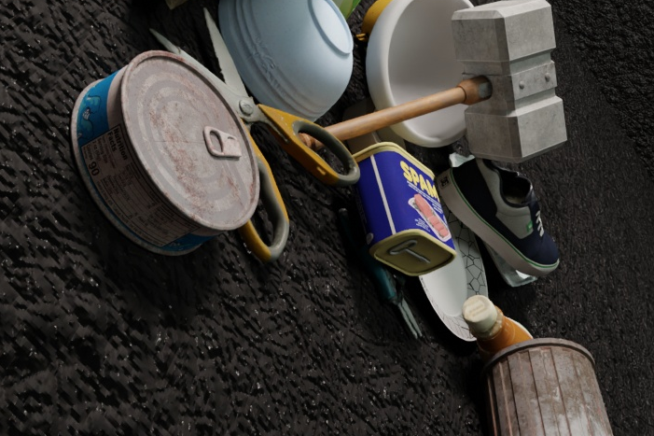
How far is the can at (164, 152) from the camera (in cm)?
56.8
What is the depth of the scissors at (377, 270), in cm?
80.8
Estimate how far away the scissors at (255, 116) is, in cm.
68.5
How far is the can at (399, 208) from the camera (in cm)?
80.4
